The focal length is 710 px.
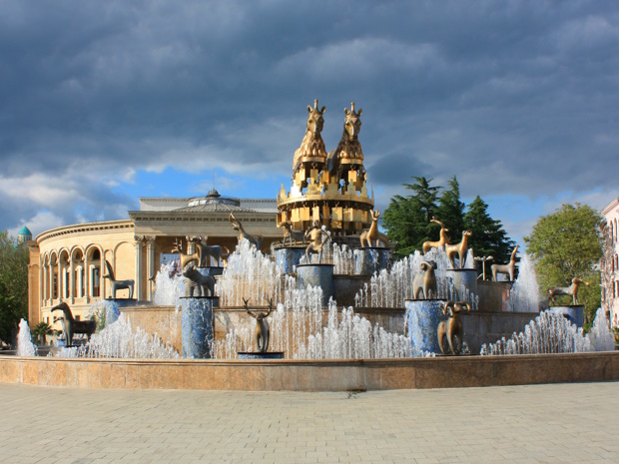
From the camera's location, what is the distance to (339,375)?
46.6 feet

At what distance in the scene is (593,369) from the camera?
1583cm

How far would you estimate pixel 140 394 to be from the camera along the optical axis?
14.2 meters

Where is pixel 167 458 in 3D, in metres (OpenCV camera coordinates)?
(-1.76, 2.80, 8.80)

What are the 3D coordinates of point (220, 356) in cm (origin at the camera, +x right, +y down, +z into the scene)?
(-243, 339, 1931)

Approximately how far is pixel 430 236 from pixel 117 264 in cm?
4228

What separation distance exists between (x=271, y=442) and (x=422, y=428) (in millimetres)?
2288

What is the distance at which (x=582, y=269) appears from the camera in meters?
64.2

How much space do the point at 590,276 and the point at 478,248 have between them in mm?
22055

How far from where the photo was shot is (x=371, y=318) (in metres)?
18.9

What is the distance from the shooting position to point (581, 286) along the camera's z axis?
64846 mm

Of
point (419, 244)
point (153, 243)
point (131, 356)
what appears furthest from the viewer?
point (153, 243)

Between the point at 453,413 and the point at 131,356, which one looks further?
the point at 131,356

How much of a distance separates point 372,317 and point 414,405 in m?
6.67

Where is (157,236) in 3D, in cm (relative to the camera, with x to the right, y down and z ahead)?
(-1588, 52, 7427)

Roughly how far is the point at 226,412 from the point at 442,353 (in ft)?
23.7

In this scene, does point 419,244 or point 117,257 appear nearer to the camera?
point 419,244

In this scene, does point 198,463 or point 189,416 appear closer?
point 198,463

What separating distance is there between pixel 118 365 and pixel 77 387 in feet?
4.19

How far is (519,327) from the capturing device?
68.4 ft

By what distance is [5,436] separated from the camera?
34.2 ft

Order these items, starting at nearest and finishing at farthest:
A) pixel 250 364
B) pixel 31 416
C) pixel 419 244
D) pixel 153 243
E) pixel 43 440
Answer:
pixel 43 440, pixel 31 416, pixel 250 364, pixel 419 244, pixel 153 243

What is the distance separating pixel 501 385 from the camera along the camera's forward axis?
14919 millimetres
